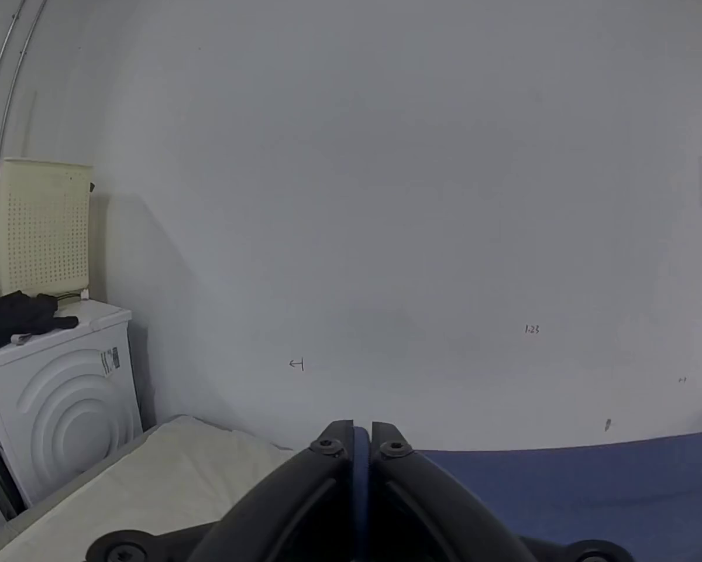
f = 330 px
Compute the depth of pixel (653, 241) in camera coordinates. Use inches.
Pixel (653, 241) has a depth from the camera of 26.8 inches.
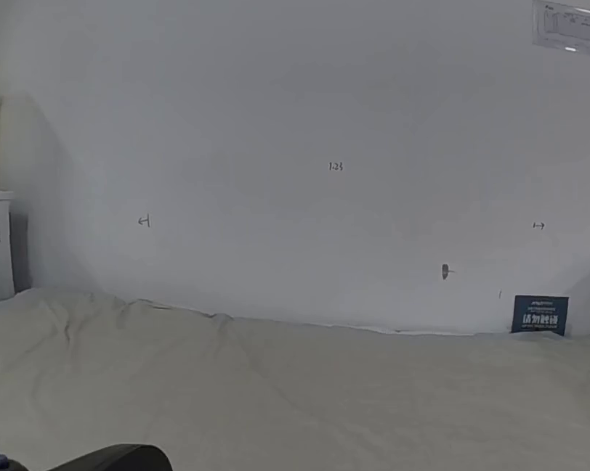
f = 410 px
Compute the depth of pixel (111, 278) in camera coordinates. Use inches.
Pixel (111, 278) has a depth from the camera of 56.1 inches.
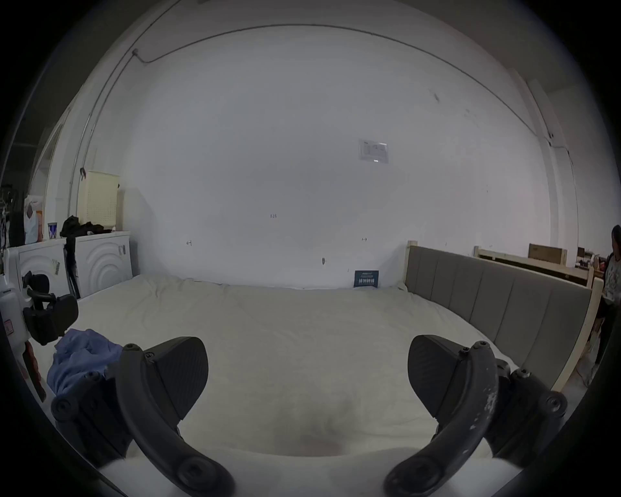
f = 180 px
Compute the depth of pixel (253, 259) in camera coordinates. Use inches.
Pixel (253, 259) has a depth from the camera of 47.0 inches.
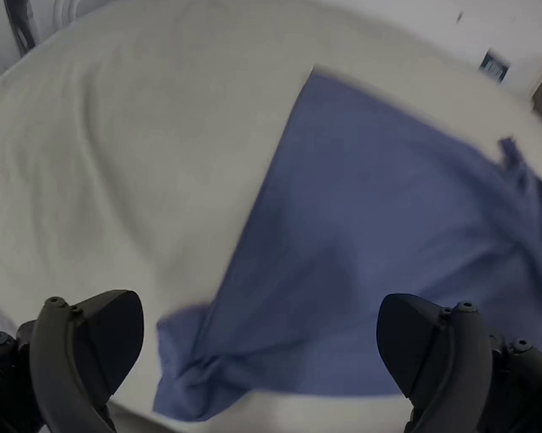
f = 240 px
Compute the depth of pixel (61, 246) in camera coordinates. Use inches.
Pixel (61, 246) has a depth from the camera of 6.5 inches.
